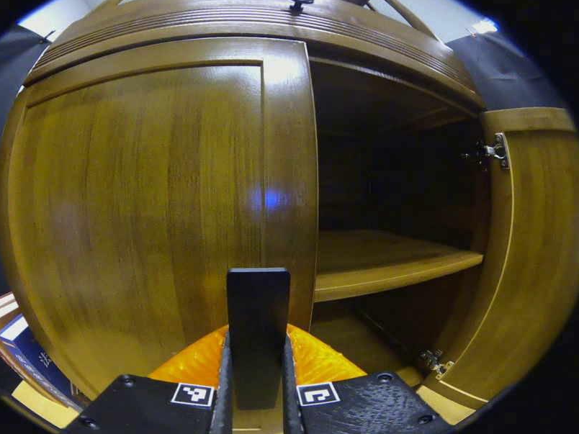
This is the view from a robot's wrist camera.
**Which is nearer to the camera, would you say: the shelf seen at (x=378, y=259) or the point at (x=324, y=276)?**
the point at (x=324, y=276)

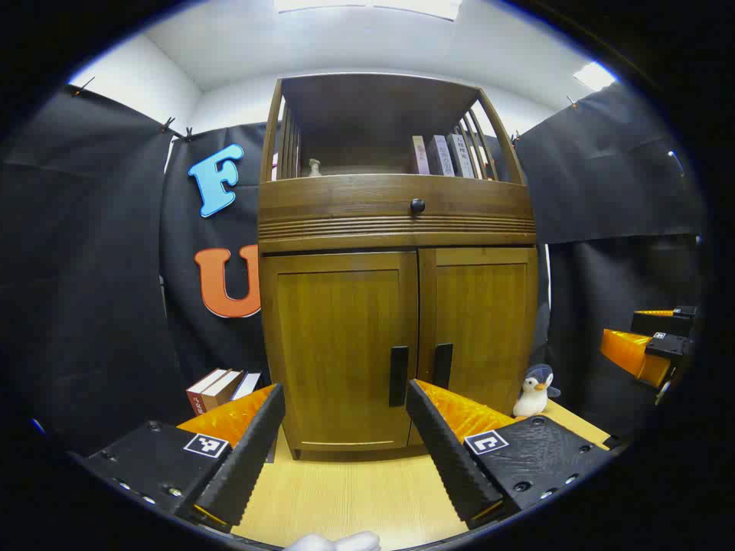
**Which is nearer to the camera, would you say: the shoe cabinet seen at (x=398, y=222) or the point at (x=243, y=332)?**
the shoe cabinet seen at (x=398, y=222)

